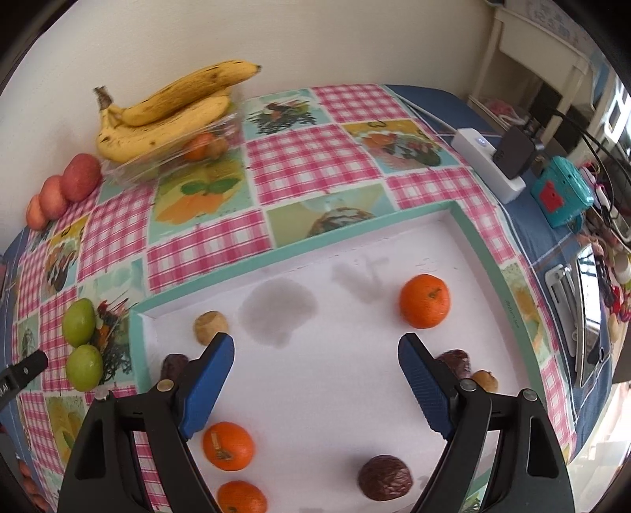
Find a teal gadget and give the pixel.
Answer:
[562,191]

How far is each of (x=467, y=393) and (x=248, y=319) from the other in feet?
0.493

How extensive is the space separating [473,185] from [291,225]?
21.3 cm

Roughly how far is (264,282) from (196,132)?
0.168 metres

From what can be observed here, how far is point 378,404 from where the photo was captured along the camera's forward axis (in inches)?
5.83

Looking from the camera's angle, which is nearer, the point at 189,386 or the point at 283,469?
the point at 189,386

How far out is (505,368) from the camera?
0.151 meters

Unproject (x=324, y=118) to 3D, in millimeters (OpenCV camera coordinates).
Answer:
(13, -208, 282)

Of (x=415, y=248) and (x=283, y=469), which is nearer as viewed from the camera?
(x=283, y=469)

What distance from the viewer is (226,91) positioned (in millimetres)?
214

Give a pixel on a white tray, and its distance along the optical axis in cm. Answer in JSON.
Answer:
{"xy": [486, 257], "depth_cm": 16.9}

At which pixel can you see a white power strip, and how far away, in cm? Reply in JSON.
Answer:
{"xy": [489, 166], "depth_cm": 22.4}

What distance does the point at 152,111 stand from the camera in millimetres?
186

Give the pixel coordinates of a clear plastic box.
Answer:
[170,158]

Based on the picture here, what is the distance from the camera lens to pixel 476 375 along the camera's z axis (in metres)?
0.139

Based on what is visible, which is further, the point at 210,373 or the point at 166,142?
the point at 166,142

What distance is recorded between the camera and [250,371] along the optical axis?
6.24 inches

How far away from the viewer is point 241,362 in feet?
0.528

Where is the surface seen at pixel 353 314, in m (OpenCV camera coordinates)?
(0.029, 0.032, 0.175)

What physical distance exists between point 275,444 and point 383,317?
0.402ft

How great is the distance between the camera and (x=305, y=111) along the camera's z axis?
0.289 meters
